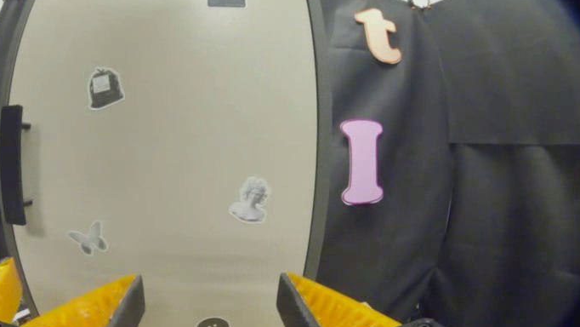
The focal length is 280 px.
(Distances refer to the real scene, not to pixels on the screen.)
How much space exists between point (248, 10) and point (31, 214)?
37.3cm

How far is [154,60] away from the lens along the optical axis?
240mm

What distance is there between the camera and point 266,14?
27.2 cm

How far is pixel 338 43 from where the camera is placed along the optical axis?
840 mm

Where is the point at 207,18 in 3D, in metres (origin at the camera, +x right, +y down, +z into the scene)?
(-0.077, -0.184, 0.253)

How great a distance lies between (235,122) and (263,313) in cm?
26.1

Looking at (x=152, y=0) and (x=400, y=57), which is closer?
(x=152, y=0)

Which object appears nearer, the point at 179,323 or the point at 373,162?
the point at 179,323

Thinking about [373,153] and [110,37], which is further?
[373,153]

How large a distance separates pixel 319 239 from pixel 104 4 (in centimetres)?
40.6

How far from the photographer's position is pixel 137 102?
23.7 cm

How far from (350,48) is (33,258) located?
39.99 inches

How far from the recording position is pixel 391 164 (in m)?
0.924

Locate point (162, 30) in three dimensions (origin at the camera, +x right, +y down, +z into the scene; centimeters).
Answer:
(-12.6, -16.8, 24.0)

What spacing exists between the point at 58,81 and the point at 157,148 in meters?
0.153

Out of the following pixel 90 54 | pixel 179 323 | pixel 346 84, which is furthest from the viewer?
pixel 346 84

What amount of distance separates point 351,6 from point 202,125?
0.936 m

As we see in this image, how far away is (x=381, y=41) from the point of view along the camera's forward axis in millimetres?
886

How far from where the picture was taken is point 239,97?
268 millimetres

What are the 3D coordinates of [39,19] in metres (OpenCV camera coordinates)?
(-0.290, -0.223, 0.186)

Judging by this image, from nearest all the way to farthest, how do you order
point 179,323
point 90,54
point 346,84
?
point 90,54 → point 179,323 → point 346,84

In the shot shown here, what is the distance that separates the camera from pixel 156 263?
0.252m

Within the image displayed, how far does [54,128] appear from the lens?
0.685 ft
